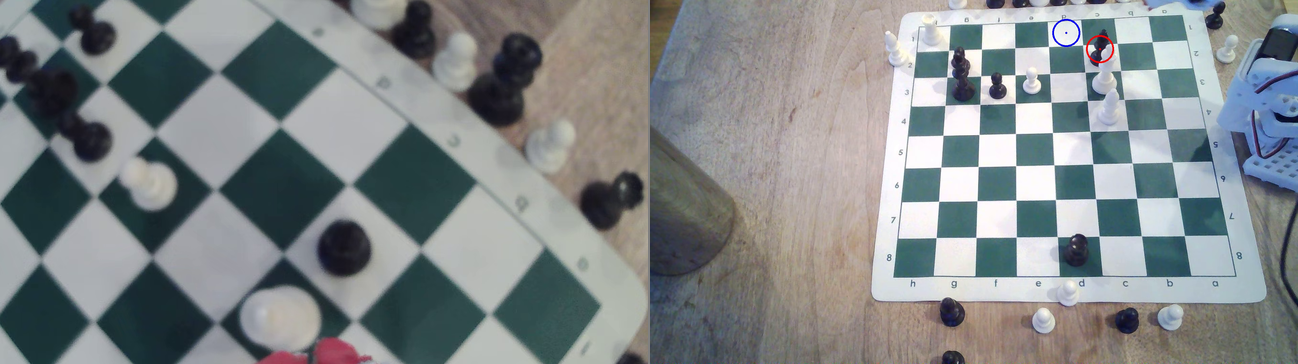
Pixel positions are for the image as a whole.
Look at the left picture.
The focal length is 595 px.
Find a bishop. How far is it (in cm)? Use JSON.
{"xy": [343, 248], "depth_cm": 19.8}
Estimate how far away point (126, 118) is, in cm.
23.6
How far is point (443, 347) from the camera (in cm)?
20.7
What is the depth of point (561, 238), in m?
0.207
